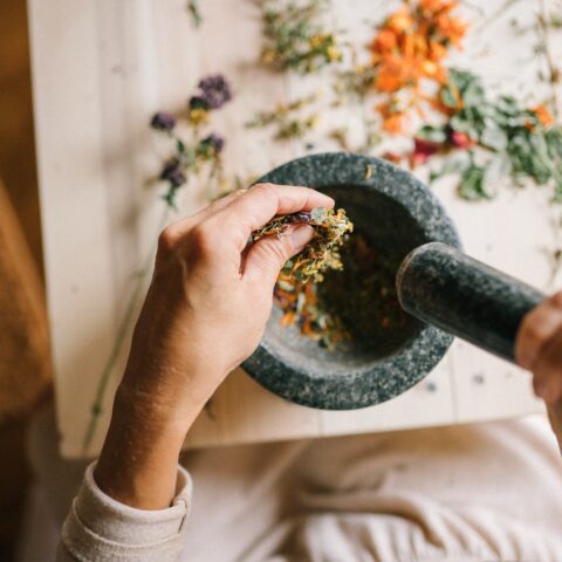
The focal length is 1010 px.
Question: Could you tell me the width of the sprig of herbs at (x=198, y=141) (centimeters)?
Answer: About 4.6 cm.

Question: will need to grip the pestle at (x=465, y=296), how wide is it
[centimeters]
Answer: About 3.7 cm.

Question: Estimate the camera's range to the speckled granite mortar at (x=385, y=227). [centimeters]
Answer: About 57.0 cm.

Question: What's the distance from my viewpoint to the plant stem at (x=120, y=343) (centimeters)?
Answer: About 60.7 cm.

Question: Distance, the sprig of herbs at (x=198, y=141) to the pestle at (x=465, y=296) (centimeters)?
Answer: About 21.6 cm.

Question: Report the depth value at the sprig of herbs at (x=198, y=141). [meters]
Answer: About 0.618 m.

